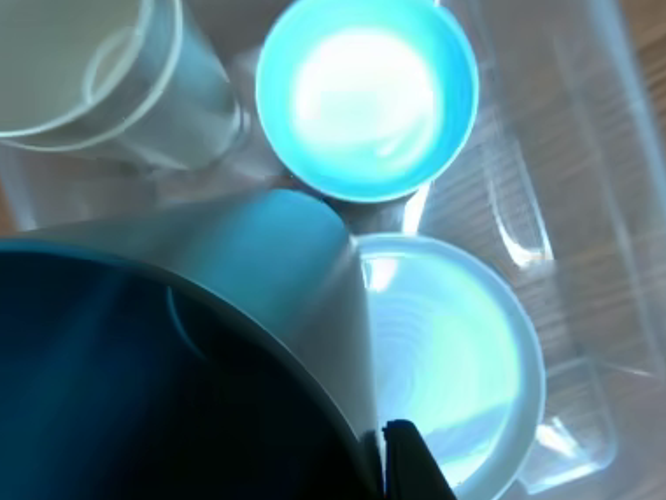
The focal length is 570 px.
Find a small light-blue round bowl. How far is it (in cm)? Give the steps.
Pixel: (367, 69)
Edge pixels: (288, 9), (445, 167)
Size in the image = sqrt((445 - 288)^2 + (167 - 9)^2) = 223 px
True size ≈ 11.9 cm
Depth = focal length * true size / size in the image = 570 * 11.9 / 223 = 30.4 cm
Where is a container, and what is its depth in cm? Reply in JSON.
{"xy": [554, 202], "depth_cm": 38.1}
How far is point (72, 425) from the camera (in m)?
0.141
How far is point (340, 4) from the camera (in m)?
0.313
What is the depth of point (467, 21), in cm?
37.4
